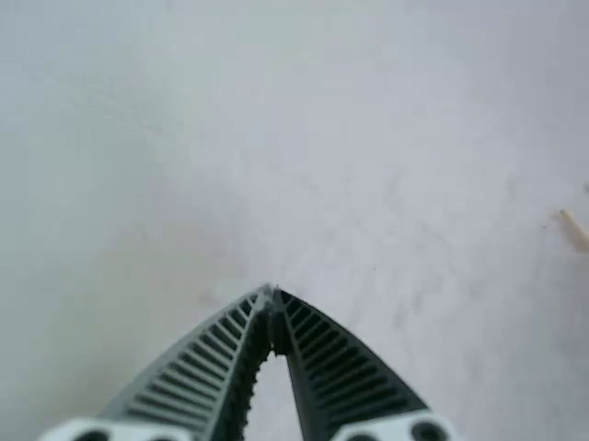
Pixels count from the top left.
the spot at (229, 139) camera range (inches) ... 8.1
distance the spot at (109, 152) to the spot at (229, 139) (inches) ... 2.3
estimated 3D distance, the spot at (317, 146) to the spot at (375, 115) (inches) ... 1.3
the spot at (375, 115) range from camera (inches) ... 8.2
the spot at (109, 152) depth (inches) ... 8.1
the spot at (407, 201) / the spot at (306, 252) distance (inches) ... 2.1
the spot at (407, 201) depth (inches) ... 7.6
